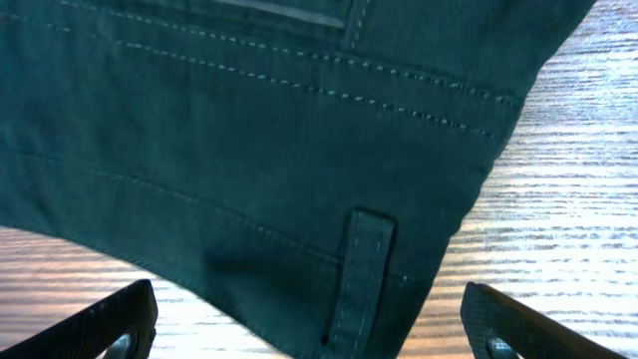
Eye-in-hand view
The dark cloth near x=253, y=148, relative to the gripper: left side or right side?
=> left
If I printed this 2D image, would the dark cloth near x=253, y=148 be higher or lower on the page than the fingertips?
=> higher
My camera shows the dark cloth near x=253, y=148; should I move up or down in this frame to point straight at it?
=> up
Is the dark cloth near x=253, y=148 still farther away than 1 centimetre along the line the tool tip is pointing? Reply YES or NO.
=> YES
